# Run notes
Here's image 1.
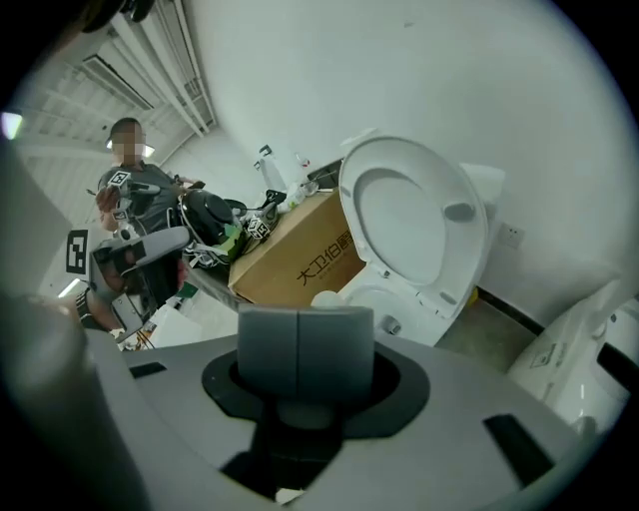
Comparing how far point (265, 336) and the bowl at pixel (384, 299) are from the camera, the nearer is point (265, 336).
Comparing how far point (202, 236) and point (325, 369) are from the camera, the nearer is point (325, 369).
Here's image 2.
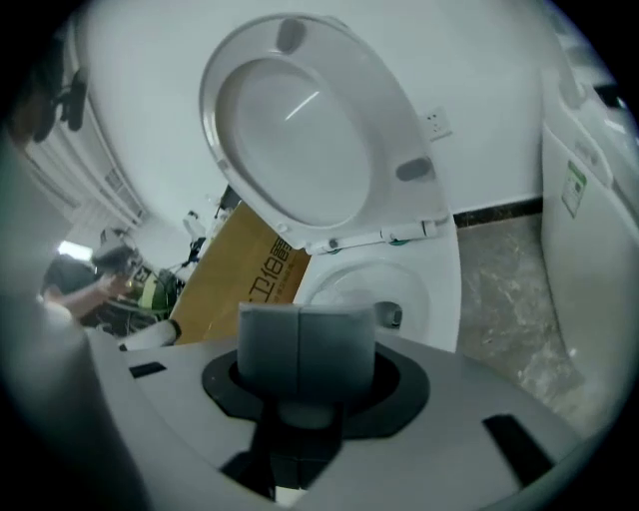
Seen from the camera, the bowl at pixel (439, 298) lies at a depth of 0.174 m.
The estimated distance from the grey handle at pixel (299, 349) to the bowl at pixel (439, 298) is 0.210 m.
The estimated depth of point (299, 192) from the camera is 0.270 m.
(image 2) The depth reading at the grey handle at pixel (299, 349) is 0.065 m.
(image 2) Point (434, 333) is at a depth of 0.157 m.
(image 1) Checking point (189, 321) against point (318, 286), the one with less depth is point (318, 286).
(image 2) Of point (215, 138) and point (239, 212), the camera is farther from point (239, 212).
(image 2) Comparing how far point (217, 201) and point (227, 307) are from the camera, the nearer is point (227, 307).
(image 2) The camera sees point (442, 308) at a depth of 0.164 m.
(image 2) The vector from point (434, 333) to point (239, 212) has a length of 0.604 m.
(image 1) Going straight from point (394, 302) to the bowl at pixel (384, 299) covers 0.042 m.
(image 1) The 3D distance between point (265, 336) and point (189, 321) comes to 2.624 m.
